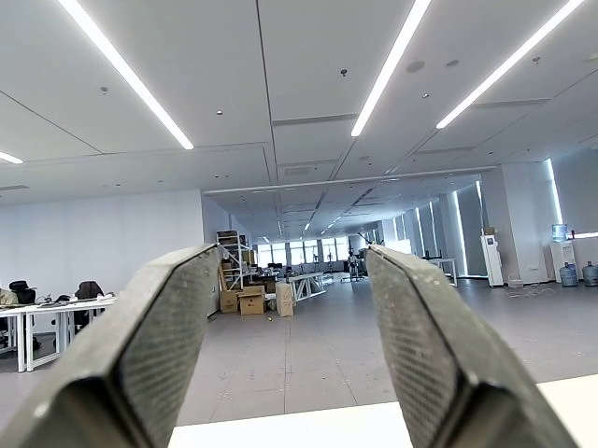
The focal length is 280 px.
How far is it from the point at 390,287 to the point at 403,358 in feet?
0.060

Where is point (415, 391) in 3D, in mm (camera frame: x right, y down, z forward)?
(27, 35, 65)

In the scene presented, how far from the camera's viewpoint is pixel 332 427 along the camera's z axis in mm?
387

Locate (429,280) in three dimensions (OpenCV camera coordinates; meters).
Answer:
(0.031, 0.010, 0.068)

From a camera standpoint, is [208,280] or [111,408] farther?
[208,280]

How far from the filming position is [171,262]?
0.224 feet

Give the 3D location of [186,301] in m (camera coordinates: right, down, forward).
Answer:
(-0.029, 0.016, 0.072)

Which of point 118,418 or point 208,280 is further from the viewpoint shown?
point 208,280

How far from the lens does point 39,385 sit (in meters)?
0.042

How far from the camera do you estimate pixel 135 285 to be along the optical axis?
6.2 cm

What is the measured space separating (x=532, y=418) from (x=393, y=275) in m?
0.038

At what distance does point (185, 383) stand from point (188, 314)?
0.058ft

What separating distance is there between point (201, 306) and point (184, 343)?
0.040ft

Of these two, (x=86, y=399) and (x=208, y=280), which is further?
(x=208, y=280)

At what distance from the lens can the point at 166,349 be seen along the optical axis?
0.204 feet

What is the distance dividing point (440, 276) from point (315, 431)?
40.3cm

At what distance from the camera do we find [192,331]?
0.249 feet

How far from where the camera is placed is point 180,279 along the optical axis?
69 mm

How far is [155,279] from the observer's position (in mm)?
63

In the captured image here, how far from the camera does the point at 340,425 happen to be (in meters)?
0.392

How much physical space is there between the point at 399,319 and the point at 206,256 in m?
0.056
